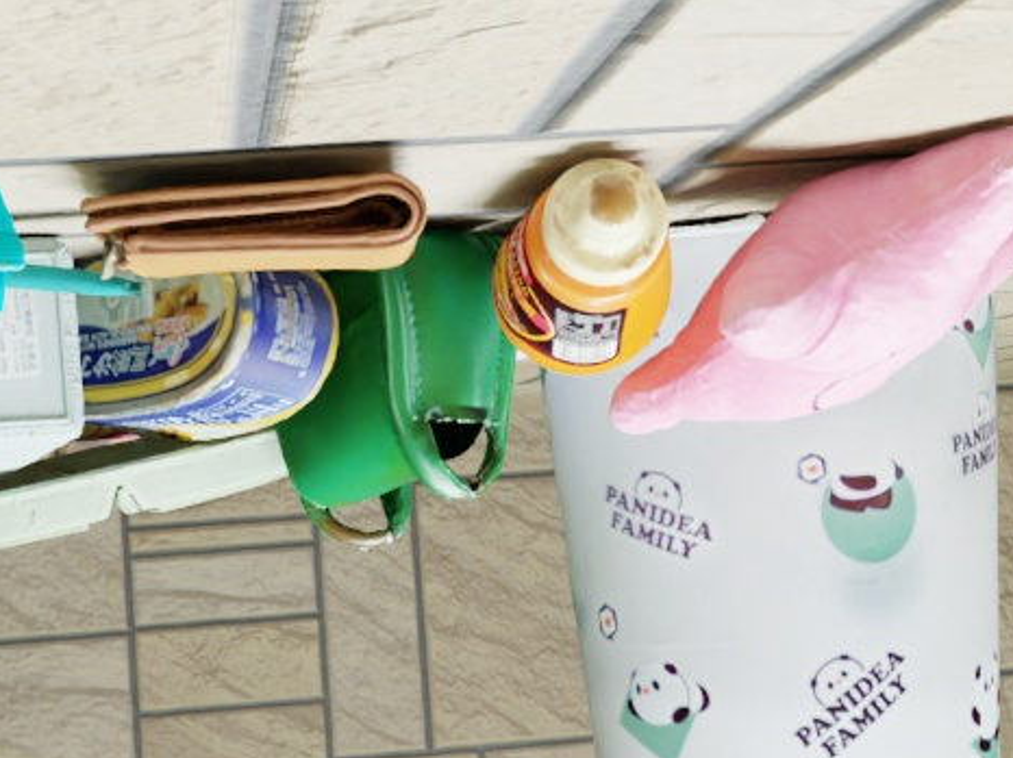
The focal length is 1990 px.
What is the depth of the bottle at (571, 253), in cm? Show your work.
Edge pixels: (582, 160), (581, 375)
Physical span ~ 7.6 cm
Apparent span = sqrt((582 - 581)**2 + (375 - 160)**2) = 215 px
Distance from the camera = focal length * physical span / apparent span = 1990 * 7.6 / 215 = 70.3 cm
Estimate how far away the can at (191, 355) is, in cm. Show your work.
Edge pixels: (80, 363), (336, 352)
Physical span ~ 10.5 cm
Apparent span = sqrt((336 - 80)**2 + (363 - 352)**2) = 256 px
Distance from the camera = focal length * physical span / apparent span = 1990 * 10.5 / 256 = 81.6 cm
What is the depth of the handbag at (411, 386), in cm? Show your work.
Edge pixels: (399, 265), (399, 534)
Physical span ~ 11.1 cm
Apparent span = 534 - 265 = 269 px
Distance from the camera = focal length * physical span / apparent span = 1990 * 11.1 / 269 = 82.1 cm
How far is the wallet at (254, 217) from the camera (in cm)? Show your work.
Edge pixels: (88, 230), (427, 204)
Physical span ~ 11.3 cm
Apparent span = sqrt((427 - 88)**2 + (230 - 204)**2) = 340 px
Distance from the camera = focal length * physical span / apparent span = 1990 * 11.3 / 340 = 66.1 cm
